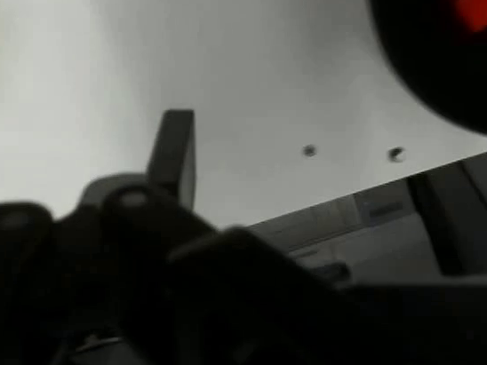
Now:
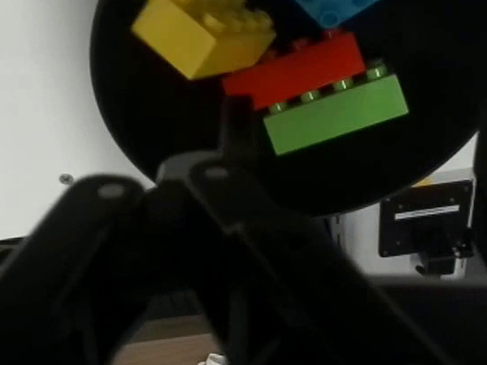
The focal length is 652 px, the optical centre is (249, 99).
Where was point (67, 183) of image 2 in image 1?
[310, 156]
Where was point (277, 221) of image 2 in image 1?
on the gripper
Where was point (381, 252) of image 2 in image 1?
out of view
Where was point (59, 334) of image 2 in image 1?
on the gripper
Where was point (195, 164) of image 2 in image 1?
on the gripper
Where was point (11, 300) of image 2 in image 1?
on the gripper
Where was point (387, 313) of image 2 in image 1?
on the gripper
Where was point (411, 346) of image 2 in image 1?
on the gripper
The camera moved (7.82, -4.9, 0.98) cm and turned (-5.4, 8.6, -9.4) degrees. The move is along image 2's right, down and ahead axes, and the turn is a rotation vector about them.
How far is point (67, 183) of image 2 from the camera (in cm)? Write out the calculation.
Match in image 1: (310, 156)
Lens distortion: small
Without the rotation = (310, 156) rotated by (5.4, -8.6, 9.4) degrees = (207, 96)
Parallax in x = 207 - 67 = 140 px
Pixels from centre = 207 - 249 = -42 px
Depth = (focal length · move right - pixels from centre · move ahead) / parallax = (652 · 7.82 - (-42) · 0.98) / 140 = (5098.64 - (-41.16)) / 140 = 5139.8 / 140 = 36.7 cm
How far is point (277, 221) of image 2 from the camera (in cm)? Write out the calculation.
Match in image 1: it moves with the camera, so can't triangulate
Estimated depth ≈ 10.0 cm
